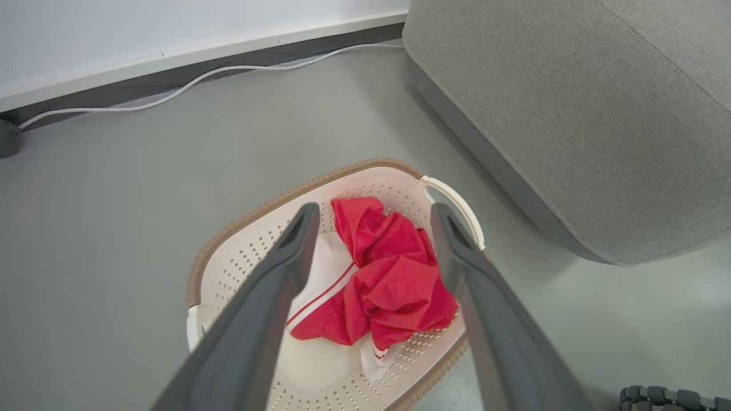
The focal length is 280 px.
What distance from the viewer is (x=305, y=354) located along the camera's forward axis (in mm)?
307

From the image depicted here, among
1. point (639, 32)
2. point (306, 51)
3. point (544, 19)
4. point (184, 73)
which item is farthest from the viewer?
point (306, 51)

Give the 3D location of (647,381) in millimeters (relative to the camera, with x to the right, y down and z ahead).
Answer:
(411, 265, 373)

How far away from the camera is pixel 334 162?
44.8cm

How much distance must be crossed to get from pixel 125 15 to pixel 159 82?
3.97 inches

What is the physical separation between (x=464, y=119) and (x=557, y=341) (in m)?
0.350

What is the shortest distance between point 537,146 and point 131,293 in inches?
20.34

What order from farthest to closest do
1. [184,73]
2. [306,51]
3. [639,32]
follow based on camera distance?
[306,51] → [184,73] → [639,32]

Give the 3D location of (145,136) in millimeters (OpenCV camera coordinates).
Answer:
(-315, -90, 394)

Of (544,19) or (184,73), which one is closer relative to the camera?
(544,19)

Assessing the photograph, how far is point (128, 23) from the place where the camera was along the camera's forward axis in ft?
1.174

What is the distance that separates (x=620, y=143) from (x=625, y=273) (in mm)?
304

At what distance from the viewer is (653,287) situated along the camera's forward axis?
1.476ft

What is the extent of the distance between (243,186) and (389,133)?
261mm

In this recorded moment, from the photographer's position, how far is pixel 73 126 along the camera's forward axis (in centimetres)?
37.5

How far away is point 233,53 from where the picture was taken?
0.463m

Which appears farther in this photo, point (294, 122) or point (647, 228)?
point (294, 122)

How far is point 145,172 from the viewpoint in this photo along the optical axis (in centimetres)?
37.0

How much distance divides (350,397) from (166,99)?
48.5 cm

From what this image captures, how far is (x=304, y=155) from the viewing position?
440 mm

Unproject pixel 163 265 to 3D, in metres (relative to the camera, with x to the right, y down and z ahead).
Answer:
(-0.238, 0.080, 0.326)

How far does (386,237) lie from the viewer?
32.3 centimetres

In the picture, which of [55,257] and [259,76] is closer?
[55,257]
